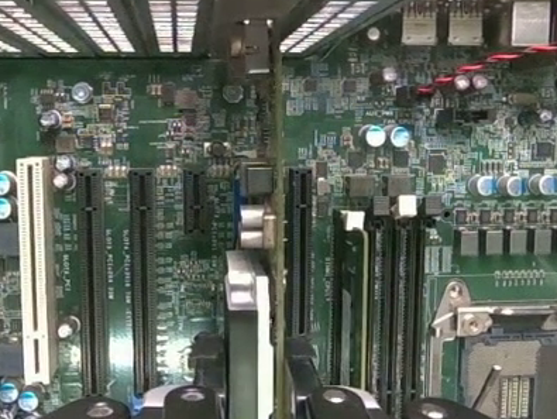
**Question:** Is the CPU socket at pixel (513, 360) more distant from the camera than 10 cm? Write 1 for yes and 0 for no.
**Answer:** 1

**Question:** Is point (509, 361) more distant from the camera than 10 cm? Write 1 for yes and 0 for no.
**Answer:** 1

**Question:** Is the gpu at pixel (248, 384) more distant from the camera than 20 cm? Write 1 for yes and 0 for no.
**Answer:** 0

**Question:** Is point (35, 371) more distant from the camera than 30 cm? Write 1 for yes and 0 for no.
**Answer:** 0

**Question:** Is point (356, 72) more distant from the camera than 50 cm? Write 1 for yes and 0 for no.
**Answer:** 0

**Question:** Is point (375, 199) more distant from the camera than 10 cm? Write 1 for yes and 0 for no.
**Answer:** 1

